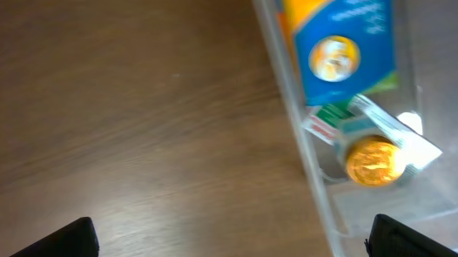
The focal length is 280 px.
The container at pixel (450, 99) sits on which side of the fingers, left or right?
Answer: Relative to the end effector, the container at pixel (450, 99) falls on the right.
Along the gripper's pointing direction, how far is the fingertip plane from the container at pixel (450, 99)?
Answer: Moving straight along its axis, the tool tip reaches the level of the container at pixel (450, 99) after 186 millimeters.
